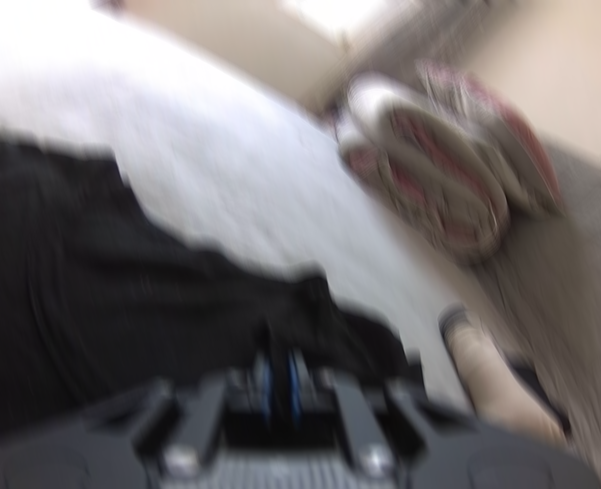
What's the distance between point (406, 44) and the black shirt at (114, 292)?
228.4 cm
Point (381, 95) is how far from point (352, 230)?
56.5 cm
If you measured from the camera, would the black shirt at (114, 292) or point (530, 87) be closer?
The black shirt at (114, 292)
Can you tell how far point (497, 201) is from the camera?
81.4 cm
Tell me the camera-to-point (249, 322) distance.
17.3 cm
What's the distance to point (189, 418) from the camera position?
6.9 cm
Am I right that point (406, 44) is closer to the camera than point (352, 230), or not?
No
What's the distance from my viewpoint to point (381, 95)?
80.8 cm
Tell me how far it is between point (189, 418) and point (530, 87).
192.4 cm
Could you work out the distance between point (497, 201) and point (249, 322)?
88.2 cm
